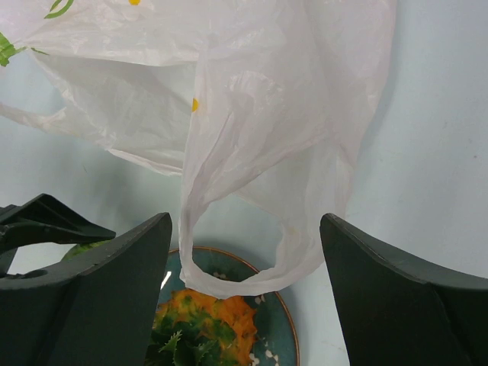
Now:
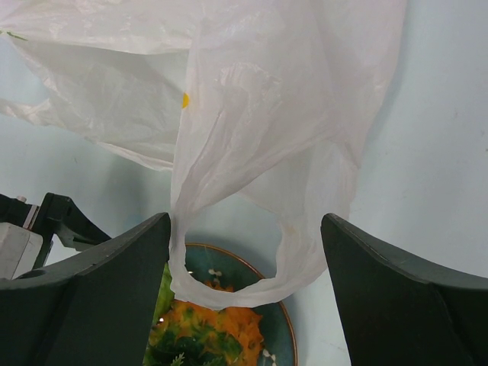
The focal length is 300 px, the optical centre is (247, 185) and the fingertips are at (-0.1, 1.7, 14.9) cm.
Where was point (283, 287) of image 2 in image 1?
[283, 277]
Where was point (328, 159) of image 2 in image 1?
[326, 165]
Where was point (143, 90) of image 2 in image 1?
[152, 101]
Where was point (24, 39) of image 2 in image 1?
[46, 53]
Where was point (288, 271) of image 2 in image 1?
[287, 263]
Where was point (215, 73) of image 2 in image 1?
[224, 80]
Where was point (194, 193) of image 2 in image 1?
[204, 188]
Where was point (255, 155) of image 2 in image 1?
[260, 154]
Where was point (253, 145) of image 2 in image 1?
[259, 145]
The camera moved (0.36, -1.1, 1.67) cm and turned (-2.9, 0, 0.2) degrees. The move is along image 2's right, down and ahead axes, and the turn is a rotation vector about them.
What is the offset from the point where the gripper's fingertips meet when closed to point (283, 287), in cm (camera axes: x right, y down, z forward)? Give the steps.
Same point in image 1: (283, 277)
Lens distortion: small
Corrected for the turn = (283, 277) rotated by (2.9, 0, -0.2) degrees = (283, 261)
Parallax in y = 261 - 287 = -26 px
Pixels from centre = 261 - 185 = 76 px
Depth = (focal length · move down - pixels from centre · move ahead) / parallax = (300 · (-1.1) - 76 · 1.67) / (-26) = (-330 - 126.92) / (-26) = -456.92 / (-26) = 17.6 cm
Right of the camera = (x - centre x) · depth / focal length = (283 - 247) · 17.6 / 300 = 2.1 cm
Down from the camera = (y - centre y) · depth / focal length = (287 - 185) · 17.6 / 300 = 6.0 cm
Offset = (right, down, depth) - fingertips = (2.1, 6.0, 17.6) - (-0.1, 1.7, 14.9) = (2.2, 4.3, 2.7) cm
Is that point where the fingertips would close? no
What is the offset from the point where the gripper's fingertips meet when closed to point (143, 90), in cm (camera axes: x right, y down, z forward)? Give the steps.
Same point in image 1: (152, 101)
Lens distortion: small
Corrected for the turn = (152, 101) rotated by (2.9, 0, -0.2) degrees = (150, 85)
Parallax in x = 150 - 143 = 7 px, too small to triangulate
Depth ≈ 31.2 cm
Right of the camera = (x - centre x) · depth / focal length = (143 - 247) · 31.2 / 300 = -10.8 cm
Down from the camera = (y - centre y) · depth / focal length = (90 - 185) · 31.2 / 300 = -9.9 cm
Offset = (right, down, depth) - fingertips = (-10.8, -9.9, 31.2) - (-0.1, 1.7, 14.9) = (-10.7, -11.6, 16.3) cm
Is that point where the fingertips would close? no
